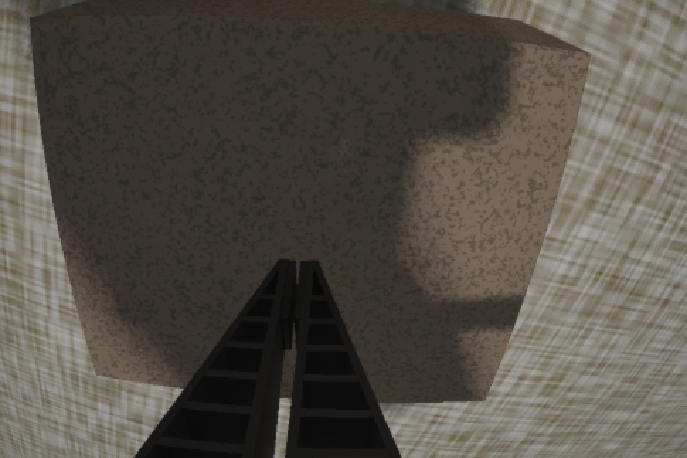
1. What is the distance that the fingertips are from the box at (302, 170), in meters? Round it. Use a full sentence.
Distance from the claw tips to the box at (302, 170) is estimated at 0.03 m.
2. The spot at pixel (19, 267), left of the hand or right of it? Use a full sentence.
Relative to my fingers, the spot at pixel (19, 267) is on my left.
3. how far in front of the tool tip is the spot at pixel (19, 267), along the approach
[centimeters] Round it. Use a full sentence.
Counting only the direction the gripper points, the spot at pixel (19, 267) is ahead of the jaw tips by 7 cm.
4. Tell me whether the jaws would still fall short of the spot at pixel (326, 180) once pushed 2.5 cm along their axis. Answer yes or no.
No.
